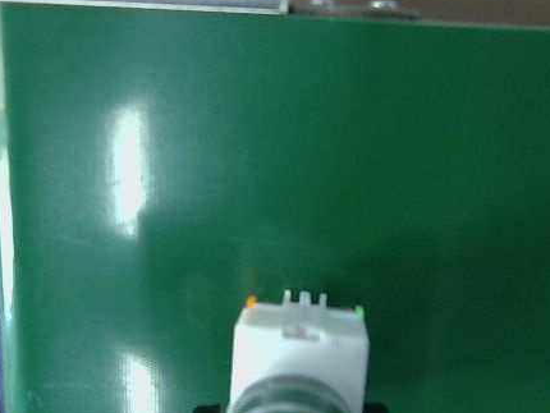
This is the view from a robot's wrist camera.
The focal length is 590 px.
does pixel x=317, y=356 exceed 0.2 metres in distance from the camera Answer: No
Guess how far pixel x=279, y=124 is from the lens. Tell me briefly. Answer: The distance between the lens and pixel x=279, y=124 is 0.16 metres.
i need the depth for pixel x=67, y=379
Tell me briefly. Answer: Seen from the camera, pixel x=67, y=379 lies at a depth of 0.17 metres.
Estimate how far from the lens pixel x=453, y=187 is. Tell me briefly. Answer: Pixel x=453, y=187 appears at a camera distance of 0.16 metres.
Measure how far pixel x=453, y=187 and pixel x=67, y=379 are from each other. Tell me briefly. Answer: The estimated distance from pixel x=67, y=379 to pixel x=453, y=187 is 0.12 metres.
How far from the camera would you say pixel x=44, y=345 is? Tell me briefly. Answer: The depth of pixel x=44, y=345 is 0.17 metres.
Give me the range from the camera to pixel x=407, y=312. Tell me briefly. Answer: Pixel x=407, y=312 lies at roughly 0.17 metres from the camera.
